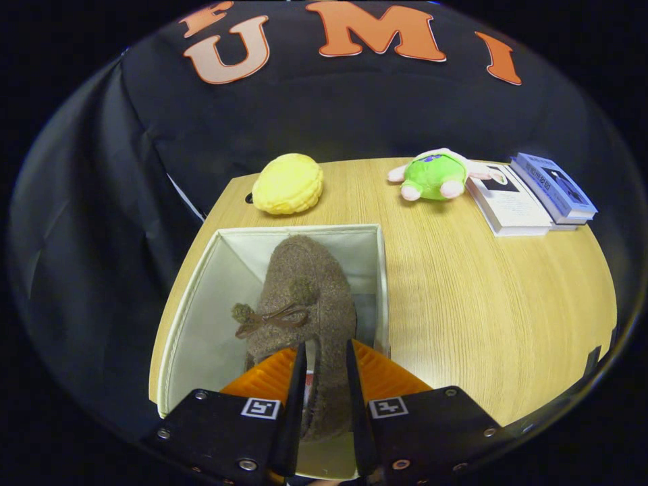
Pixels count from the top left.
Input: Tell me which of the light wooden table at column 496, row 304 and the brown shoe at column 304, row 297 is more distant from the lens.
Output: The light wooden table.
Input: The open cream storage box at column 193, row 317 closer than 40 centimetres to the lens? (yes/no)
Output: Yes.
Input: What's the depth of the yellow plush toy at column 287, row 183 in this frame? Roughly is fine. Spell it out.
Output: Forty-three centimetres.
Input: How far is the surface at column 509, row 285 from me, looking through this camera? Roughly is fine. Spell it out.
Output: Twenty-eight centimetres.
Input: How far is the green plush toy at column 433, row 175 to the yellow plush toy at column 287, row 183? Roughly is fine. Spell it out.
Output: Twenty-eight centimetres.
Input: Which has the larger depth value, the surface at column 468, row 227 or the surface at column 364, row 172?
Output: The surface at column 364, row 172.
